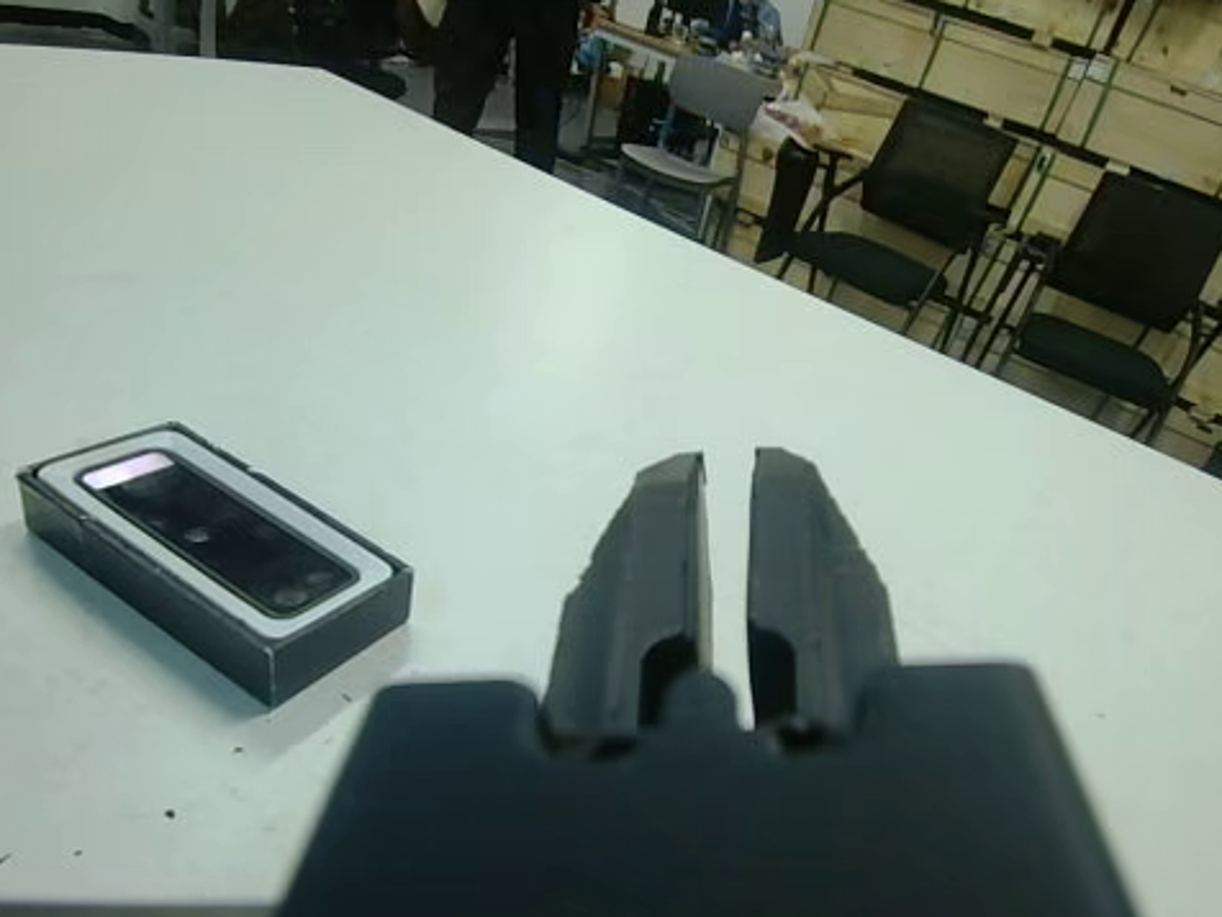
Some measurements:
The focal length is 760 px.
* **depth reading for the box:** 21.0 centimeters
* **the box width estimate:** 5.5 centimeters
